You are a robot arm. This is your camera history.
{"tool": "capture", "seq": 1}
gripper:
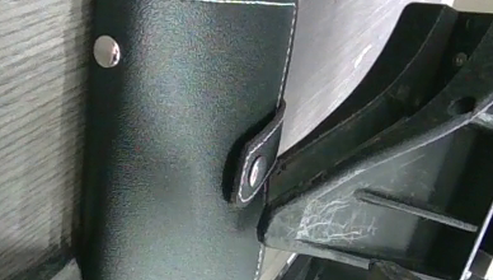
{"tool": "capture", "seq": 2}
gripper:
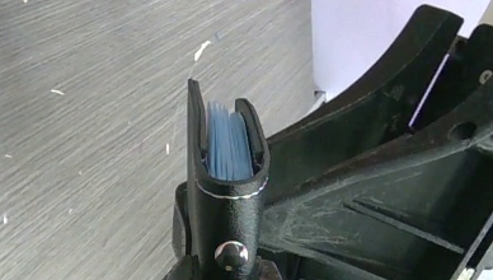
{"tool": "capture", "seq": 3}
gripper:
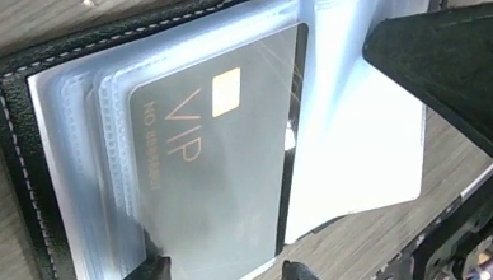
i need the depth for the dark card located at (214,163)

The dark card located at (214,163) lies at roughly 14.5 centimeters from the camera.

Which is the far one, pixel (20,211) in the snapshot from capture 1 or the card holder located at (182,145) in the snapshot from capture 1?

Checking pixel (20,211) in the snapshot from capture 1 against the card holder located at (182,145) in the snapshot from capture 1, the farther from the camera turns out to be the card holder located at (182,145) in the snapshot from capture 1.

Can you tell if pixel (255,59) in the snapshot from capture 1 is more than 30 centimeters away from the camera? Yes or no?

no

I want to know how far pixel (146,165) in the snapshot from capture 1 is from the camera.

Seen from the camera, pixel (146,165) in the snapshot from capture 1 lies at a depth of 13.6 centimeters.

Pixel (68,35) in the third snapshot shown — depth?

The picture puts pixel (68,35) in the third snapshot shown at a depth of 11.4 centimeters.

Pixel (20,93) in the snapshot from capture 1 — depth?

Seen from the camera, pixel (20,93) in the snapshot from capture 1 lies at a depth of 10.9 centimeters.

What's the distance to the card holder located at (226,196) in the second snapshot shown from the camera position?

The card holder located at (226,196) in the second snapshot shown has a depth from the camera of 10.4 centimeters.

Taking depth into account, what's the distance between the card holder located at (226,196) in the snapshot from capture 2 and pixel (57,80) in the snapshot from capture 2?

The Euclidean distance from the card holder located at (226,196) in the snapshot from capture 2 to pixel (57,80) in the snapshot from capture 2 measures 23.2 centimeters.

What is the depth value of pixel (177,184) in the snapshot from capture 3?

The range from the camera to pixel (177,184) in the snapshot from capture 3 is 14.0 centimeters.

